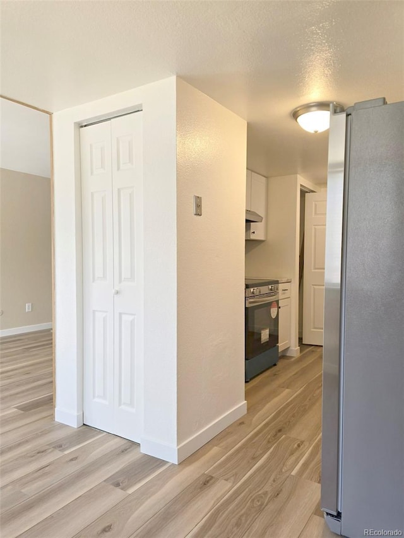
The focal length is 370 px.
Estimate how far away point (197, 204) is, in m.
2.205
